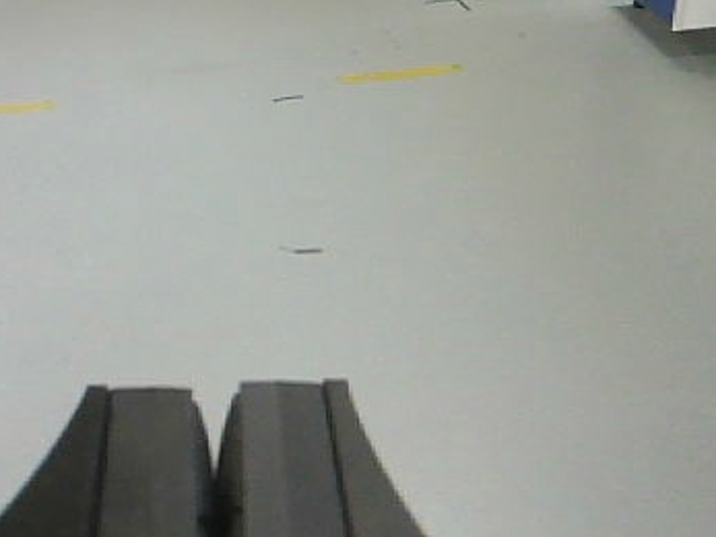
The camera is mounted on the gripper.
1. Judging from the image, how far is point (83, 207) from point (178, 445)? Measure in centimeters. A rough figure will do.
181 cm
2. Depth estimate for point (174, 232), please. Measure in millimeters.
1784 mm
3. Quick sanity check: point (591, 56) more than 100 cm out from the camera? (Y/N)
Y
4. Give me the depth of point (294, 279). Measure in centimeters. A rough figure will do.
167 cm
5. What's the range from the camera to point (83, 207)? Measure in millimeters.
1851 mm
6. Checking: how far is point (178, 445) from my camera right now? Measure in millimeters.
118 mm
